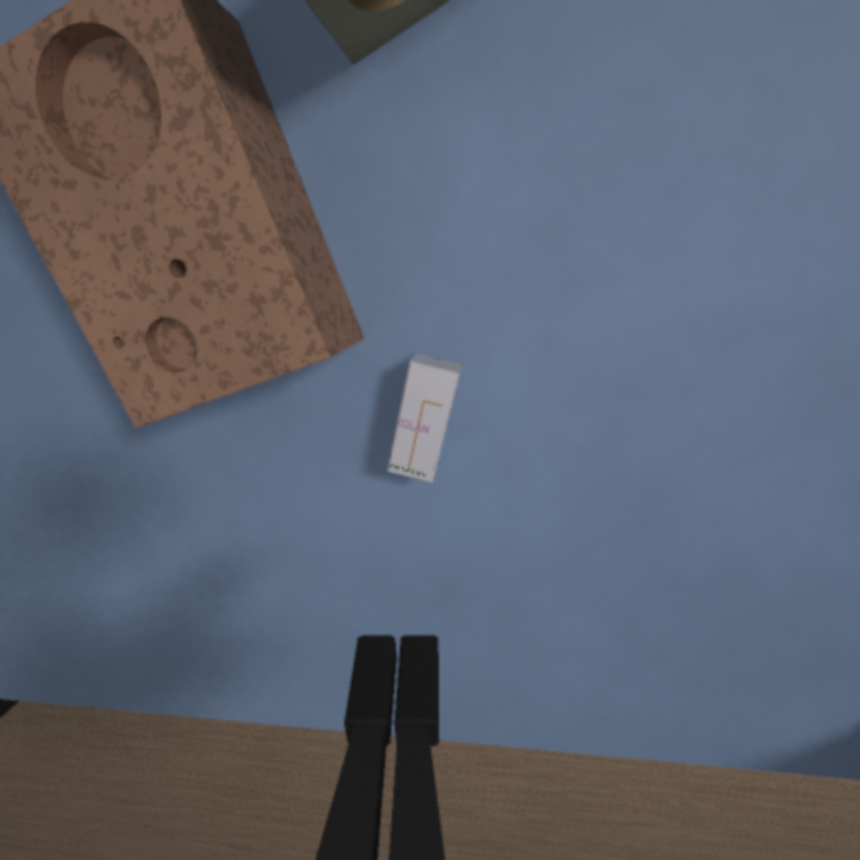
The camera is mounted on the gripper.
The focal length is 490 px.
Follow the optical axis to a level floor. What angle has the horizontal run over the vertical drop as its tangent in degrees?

20

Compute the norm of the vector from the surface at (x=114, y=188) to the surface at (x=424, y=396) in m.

0.130

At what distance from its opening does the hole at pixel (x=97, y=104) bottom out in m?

0.011

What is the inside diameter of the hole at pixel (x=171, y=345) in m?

0.020

